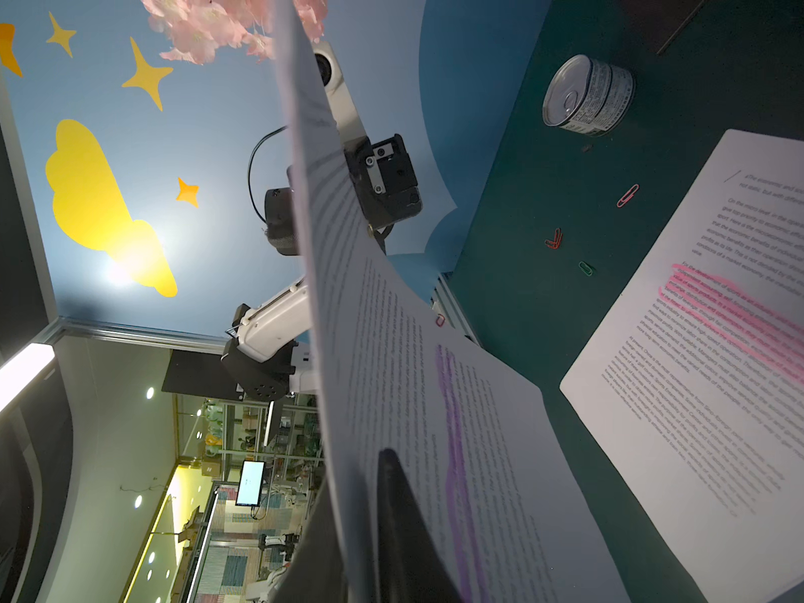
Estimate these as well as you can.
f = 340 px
Q1. To pick up the tin at (586, 96), how wide is it across?
A1. The width across the tin at (586, 96) works out to 9.6 centimeters.

